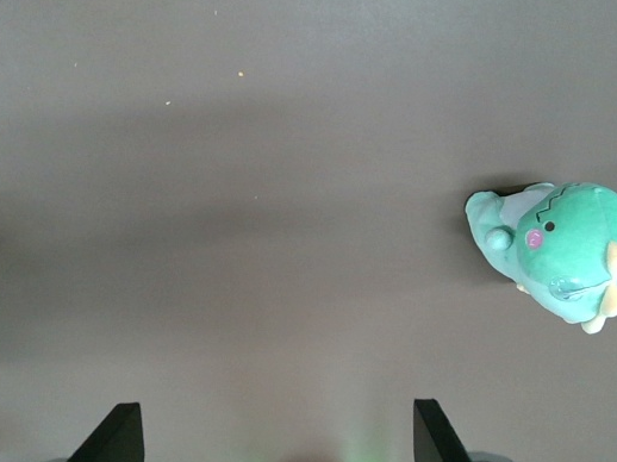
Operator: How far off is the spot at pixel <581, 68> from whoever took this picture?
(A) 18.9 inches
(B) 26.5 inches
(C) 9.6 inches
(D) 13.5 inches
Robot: A
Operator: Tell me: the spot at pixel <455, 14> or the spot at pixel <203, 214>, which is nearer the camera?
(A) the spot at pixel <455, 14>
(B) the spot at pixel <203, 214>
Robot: A
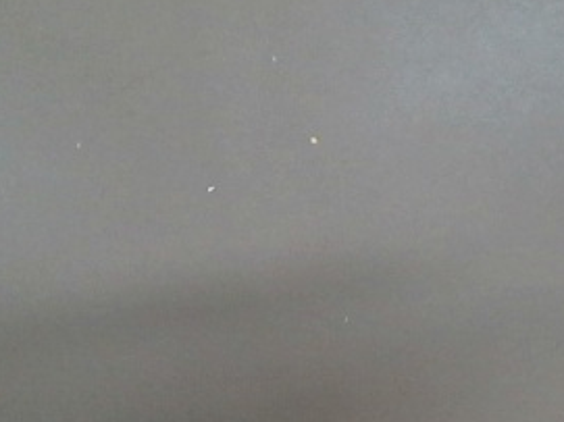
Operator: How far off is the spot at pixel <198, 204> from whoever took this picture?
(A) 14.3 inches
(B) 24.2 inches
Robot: B
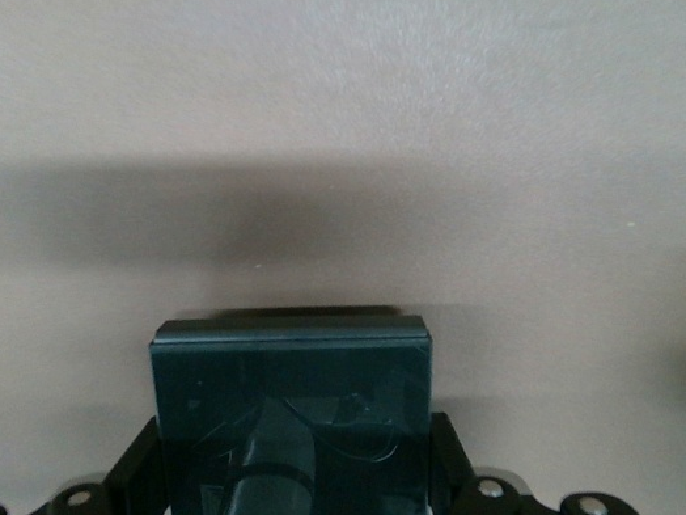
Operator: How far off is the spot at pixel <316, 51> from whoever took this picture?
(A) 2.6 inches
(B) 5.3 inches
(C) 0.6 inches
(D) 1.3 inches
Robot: B
